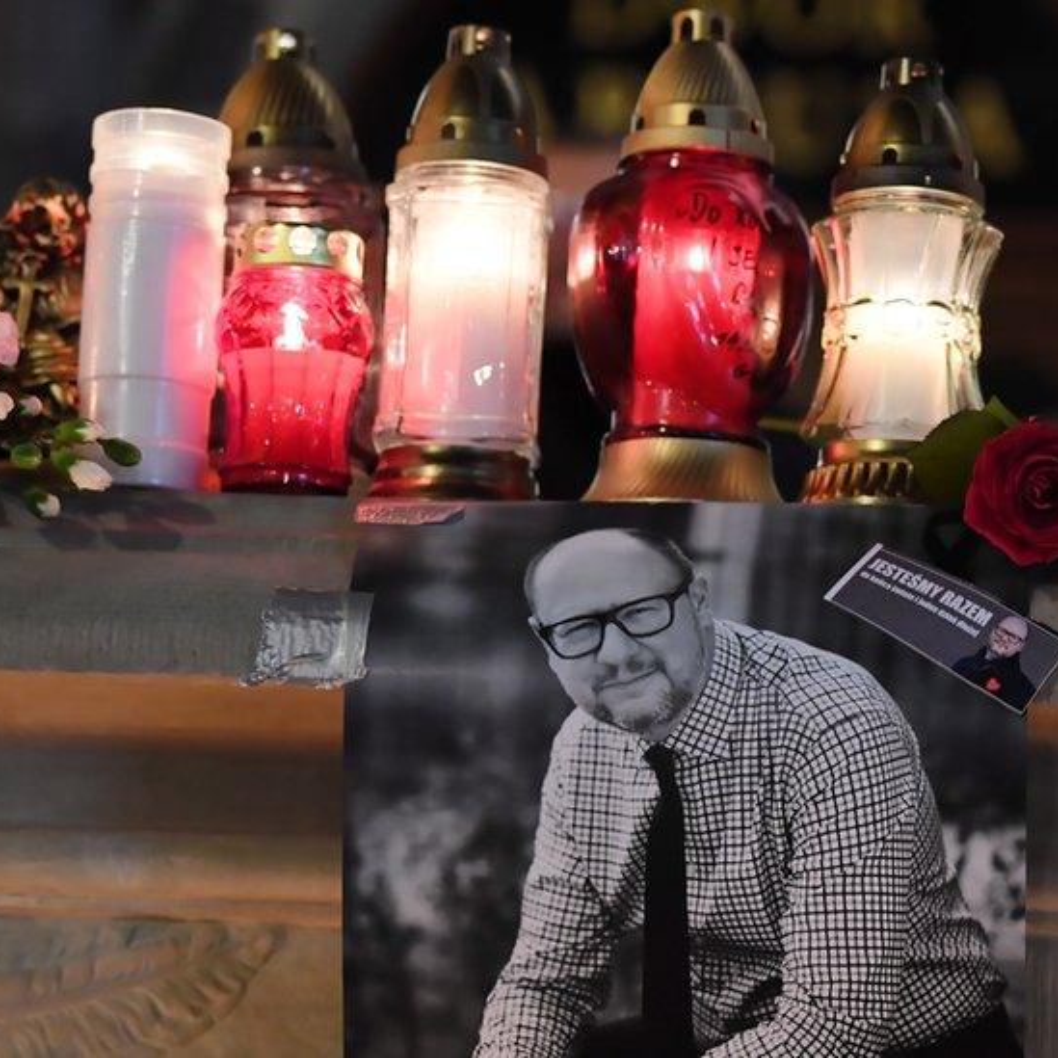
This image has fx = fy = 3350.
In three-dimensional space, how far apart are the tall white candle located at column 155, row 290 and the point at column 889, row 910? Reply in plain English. The tall white candle located at column 155, row 290 and the point at column 889, row 910 are 0.45 m apart.
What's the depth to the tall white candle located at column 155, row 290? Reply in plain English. Measured from the camera, the tall white candle located at column 155, row 290 is 1.54 m away.
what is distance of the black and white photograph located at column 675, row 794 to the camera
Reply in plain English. The black and white photograph located at column 675, row 794 has a depth from the camera of 1.47 m.
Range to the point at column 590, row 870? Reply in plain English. In camera coordinates, the point at column 590, row 870 has a depth of 1.46 m.
